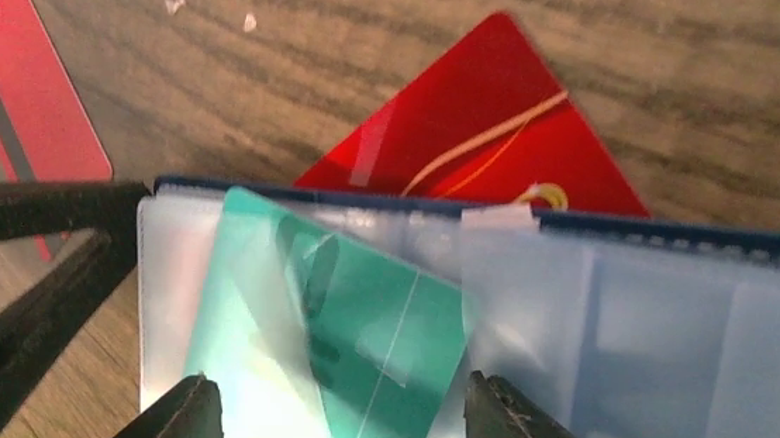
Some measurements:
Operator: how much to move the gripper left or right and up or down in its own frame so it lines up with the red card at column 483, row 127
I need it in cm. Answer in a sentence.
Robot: To line the gripper up with the red card at column 483, row 127 in its own frame, it should move 2.4 centimeters right and 4.4 centimeters up.
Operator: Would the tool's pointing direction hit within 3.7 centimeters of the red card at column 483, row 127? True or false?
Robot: False
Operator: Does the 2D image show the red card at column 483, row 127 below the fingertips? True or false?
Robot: False.
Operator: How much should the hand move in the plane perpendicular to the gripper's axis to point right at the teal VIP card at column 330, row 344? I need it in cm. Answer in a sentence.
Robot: The offset is 0.3 centimeters left and 0.6 centimeters up.
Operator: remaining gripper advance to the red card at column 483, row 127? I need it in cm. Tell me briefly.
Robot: About 2.3 centimeters along the axis.
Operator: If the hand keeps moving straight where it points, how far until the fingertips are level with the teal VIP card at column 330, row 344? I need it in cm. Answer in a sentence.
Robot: The teal VIP card at column 330, row 344 is 1.0 centimeters ahead.
